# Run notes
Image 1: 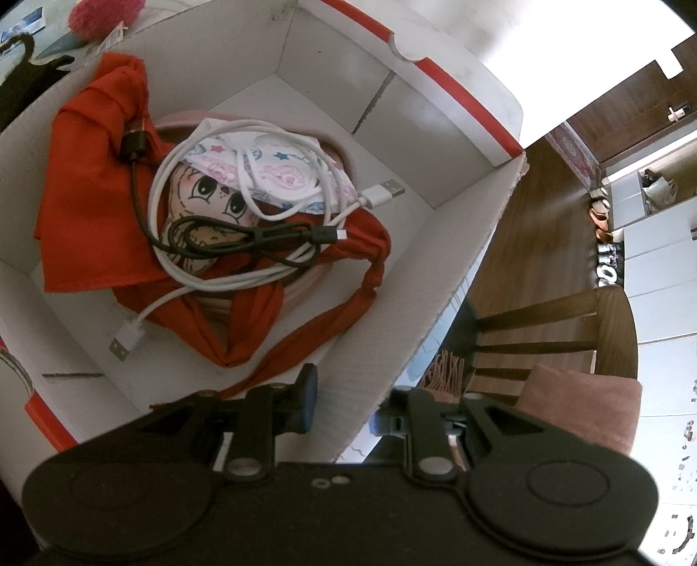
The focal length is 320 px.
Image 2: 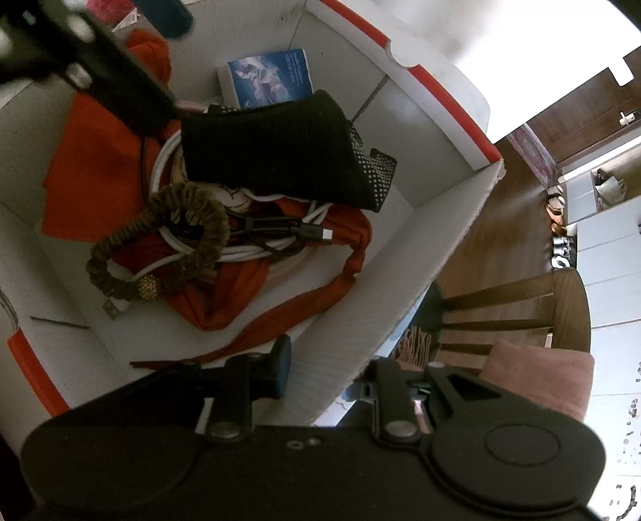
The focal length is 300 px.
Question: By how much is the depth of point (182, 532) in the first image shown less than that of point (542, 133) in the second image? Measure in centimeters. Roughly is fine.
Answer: 197 cm

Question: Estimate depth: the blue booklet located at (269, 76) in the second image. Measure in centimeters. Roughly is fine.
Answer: approximately 19 cm

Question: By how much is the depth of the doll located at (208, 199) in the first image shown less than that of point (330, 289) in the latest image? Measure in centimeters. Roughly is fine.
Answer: 5 cm

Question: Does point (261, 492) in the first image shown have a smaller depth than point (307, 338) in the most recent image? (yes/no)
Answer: yes

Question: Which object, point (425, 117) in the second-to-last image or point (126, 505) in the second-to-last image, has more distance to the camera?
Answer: point (425, 117) in the second-to-last image

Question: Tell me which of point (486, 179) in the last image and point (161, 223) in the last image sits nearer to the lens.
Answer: point (161, 223) in the last image

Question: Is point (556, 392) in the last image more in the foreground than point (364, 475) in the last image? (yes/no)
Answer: no

